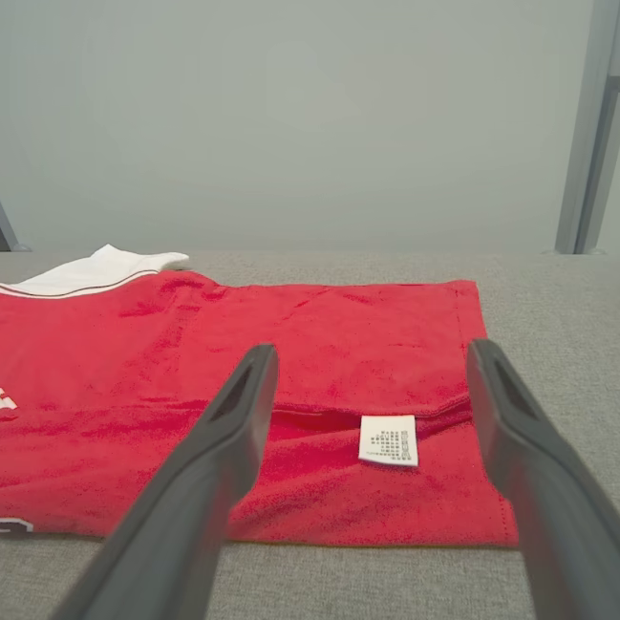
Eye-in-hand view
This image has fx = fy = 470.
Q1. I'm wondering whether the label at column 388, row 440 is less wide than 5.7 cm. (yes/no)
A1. Yes.

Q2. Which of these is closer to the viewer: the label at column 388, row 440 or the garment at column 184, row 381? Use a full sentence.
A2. Depth-wise, of the label at column 388, row 440 and the garment at column 184, row 381, the nearer is the label.

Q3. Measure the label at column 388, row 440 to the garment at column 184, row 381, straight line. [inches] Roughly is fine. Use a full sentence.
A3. In the real scene, the label at column 388, row 440 and the garment at column 184, row 381 are separated by 5 in, point to point.

